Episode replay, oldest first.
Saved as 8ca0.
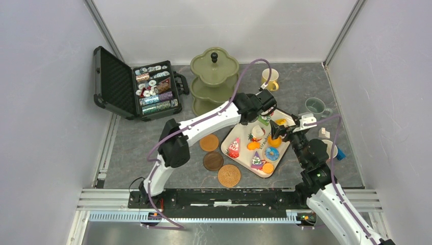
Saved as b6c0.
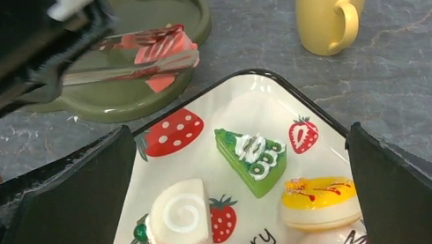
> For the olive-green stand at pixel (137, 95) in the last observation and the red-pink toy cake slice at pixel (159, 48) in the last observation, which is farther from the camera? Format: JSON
{"estimate": "olive-green stand"}
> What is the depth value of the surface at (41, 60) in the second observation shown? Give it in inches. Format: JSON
{"estimate_in": 7.1}
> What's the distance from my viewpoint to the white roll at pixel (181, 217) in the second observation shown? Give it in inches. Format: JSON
{"estimate_in": 12.3}
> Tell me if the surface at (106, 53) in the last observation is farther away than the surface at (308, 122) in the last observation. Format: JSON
{"estimate": false}
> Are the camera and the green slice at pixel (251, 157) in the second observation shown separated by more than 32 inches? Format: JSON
{"estimate": false}
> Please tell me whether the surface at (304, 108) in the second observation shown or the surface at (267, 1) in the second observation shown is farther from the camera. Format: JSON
{"estimate": "surface at (267, 1) in the second observation shown"}
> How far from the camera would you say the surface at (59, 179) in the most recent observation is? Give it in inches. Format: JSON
{"estimate_in": 3.8}
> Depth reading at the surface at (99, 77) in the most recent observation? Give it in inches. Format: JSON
{"estimate_in": 12.1}
